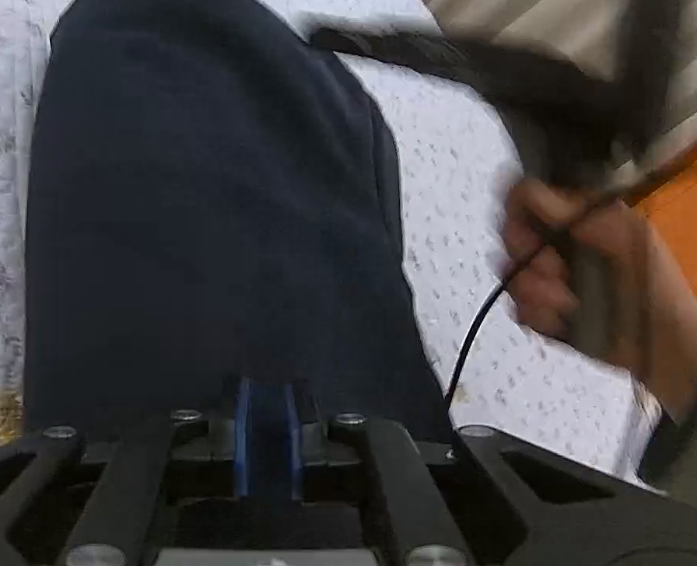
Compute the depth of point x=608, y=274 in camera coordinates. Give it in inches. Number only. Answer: 10.7
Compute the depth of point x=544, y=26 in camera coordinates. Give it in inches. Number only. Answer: 67.9
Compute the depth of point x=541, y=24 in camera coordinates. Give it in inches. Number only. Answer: 68.3
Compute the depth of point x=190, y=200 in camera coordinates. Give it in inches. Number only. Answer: 7.2
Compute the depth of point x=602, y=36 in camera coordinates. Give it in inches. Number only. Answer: 63.4
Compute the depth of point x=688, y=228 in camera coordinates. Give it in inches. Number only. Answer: 58.8
